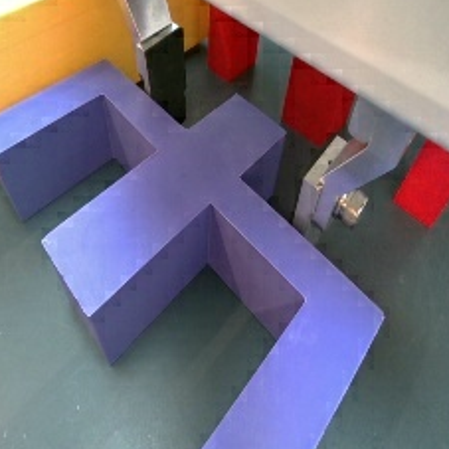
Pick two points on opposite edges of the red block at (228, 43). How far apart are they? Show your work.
Physical span ≈ 3.2 cm
Opposite edges: (210, 43), (256, 45)
Span in the image = sqrt((256 - 210)^2 + (45 - 43)^2) = 46 px
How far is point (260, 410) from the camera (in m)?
0.082
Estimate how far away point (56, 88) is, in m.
0.146
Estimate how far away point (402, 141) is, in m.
0.088
